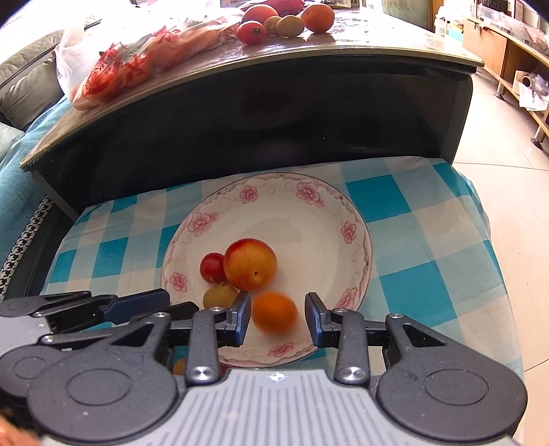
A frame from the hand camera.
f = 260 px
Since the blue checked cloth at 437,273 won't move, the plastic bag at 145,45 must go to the right in the image to meet it.
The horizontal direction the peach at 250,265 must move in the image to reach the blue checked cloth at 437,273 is right.
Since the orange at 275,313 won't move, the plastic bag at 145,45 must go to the right in the image to meet it.
